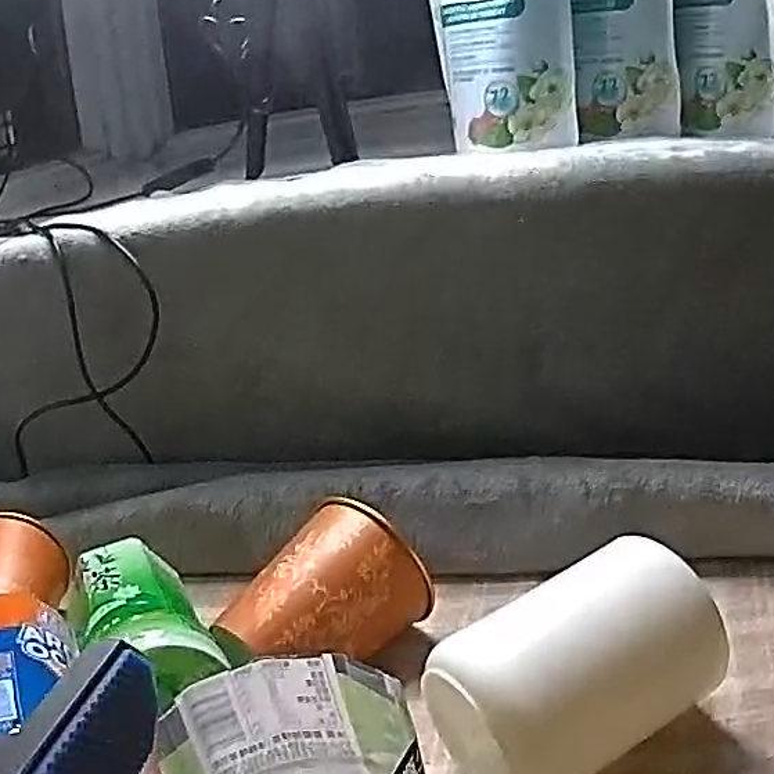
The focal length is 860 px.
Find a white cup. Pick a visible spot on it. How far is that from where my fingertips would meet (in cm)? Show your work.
Where the fingertips would meet: pixel (506, 648), depth ≈ 12.9 cm
White cup: pixel (537, 695), depth ≈ 26.8 cm
Ahead = object depth − fingertip depth = 26.8 − 12.9 = 13.9 cm
Right of the fingertips ≈ 1.1 cm
Down from the fingertips ≈ 5.6 cm
Straight-line distance = √(ahead² + right² + down²) = √(13.9² + 1.1² + 5.6²) = 15.0 cm
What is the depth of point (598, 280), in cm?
42.7
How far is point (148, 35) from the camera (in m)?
1.122
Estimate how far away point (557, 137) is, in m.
0.508
